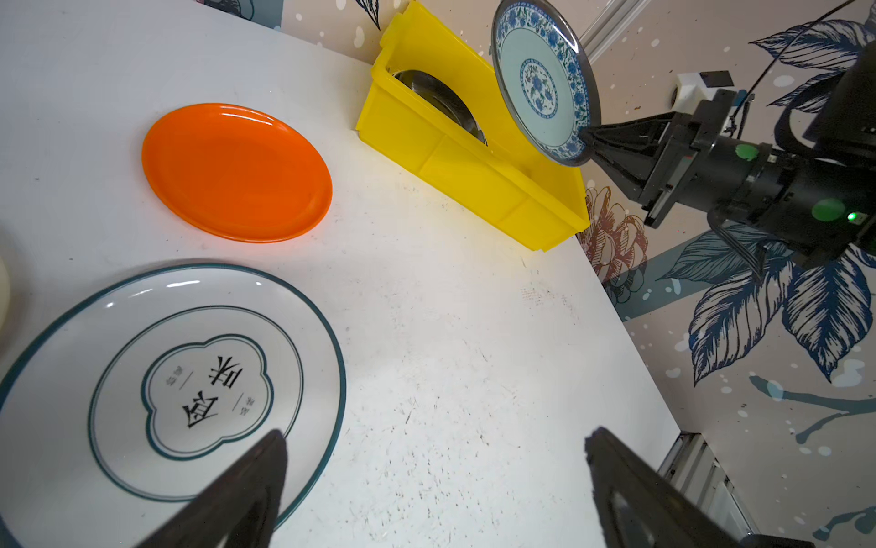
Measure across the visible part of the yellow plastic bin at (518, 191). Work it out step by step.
True size: about 35.2 cm
Edge pixels: (377, 59), (575, 232)
Size in pixels = sqrt((575 - 377)^2 + (232 - 59)^2) = 263 px
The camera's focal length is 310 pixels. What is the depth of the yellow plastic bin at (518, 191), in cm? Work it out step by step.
Depth = focal length * true size / size in pixels = 310 * 35.2 / 263 = 41.5 cm
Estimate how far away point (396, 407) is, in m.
0.285
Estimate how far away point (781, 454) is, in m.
0.490
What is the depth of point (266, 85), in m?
0.372
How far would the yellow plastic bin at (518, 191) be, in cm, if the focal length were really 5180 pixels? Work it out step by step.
Depth = focal length * true size / size in pixels = 5180 * 35.2 / 263 = 693.3 cm
